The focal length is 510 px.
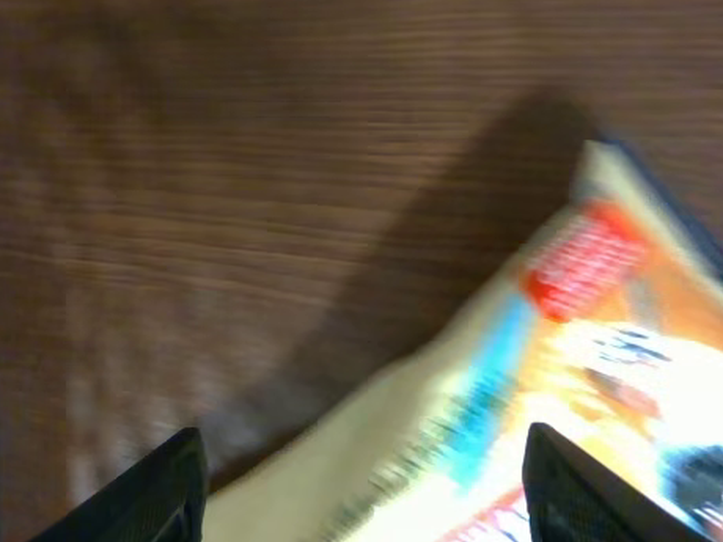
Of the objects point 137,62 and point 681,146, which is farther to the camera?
point 137,62

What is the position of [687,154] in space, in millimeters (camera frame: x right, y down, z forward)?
(93, -33, 143)

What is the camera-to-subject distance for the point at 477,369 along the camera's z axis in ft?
0.430

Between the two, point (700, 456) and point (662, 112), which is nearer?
point (700, 456)

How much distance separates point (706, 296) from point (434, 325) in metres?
0.078

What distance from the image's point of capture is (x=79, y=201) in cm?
20.6

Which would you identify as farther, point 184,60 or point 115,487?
point 184,60

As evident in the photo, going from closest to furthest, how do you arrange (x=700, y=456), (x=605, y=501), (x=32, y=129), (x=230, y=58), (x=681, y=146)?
(x=605, y=501) → (x=700, y=456) → (x=681, y=146) → (x=230, y=58) → (x=32, y=129)

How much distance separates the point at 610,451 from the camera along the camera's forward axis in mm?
125

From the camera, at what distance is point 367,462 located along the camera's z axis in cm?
14.3

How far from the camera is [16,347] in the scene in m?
0.226

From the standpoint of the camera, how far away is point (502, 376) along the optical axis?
0.130 m

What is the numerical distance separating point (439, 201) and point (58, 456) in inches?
7.91

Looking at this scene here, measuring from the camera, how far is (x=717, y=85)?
13.9 cm

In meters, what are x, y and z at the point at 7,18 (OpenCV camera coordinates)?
(-0.142, -0.101, 0.205)

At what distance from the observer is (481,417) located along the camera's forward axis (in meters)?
0.131

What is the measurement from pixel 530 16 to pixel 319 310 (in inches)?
4.53

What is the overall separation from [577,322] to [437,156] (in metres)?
0.069

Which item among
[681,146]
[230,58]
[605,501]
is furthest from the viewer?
[230,58]

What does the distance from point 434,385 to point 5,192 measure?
0.199 m

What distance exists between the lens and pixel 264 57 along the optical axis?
6.91 inches

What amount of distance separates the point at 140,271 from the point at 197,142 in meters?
0.056

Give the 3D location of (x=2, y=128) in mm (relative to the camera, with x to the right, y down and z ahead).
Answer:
(-149, -59, 212)
